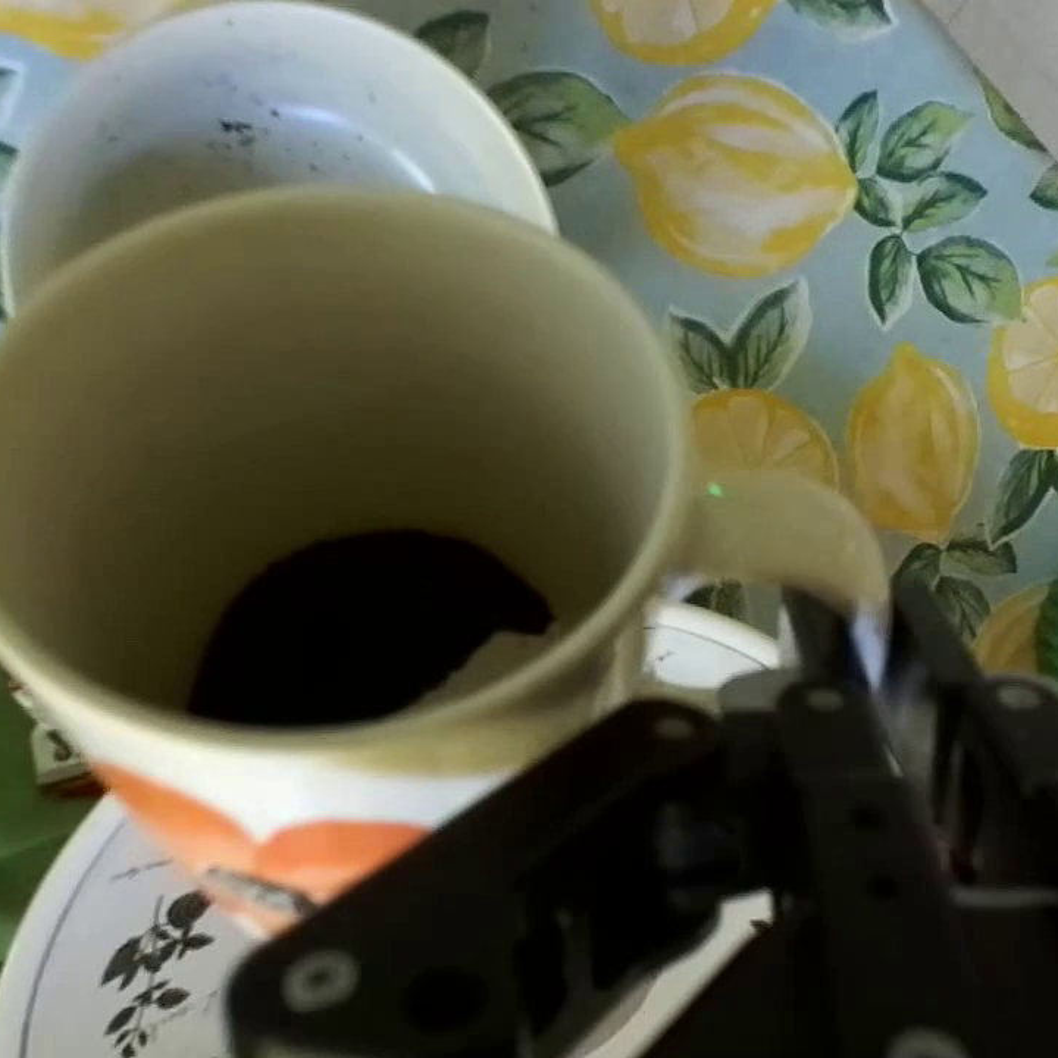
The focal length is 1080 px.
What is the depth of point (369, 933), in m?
0.089
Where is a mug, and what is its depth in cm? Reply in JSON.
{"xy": [316, 368], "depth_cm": 18.2}
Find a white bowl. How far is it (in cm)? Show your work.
Location: (138, 116)
Edges: (12, 173), (487, 101)
Apparent size = √((487 − 12)² + (173 − 101)²) = 480 px
Actual size ≈ 11.7 cm
Depth = focal length × actual size ÷ apparent size = 1080 × 11.7 ÷ 480 = 26.3 cm
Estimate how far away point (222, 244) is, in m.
0.159
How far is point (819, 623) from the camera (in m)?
0.152
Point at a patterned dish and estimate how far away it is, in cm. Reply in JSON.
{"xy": [78, 941], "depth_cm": 32.7}
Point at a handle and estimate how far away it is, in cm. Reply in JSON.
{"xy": [778, 529], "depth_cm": 16.4}
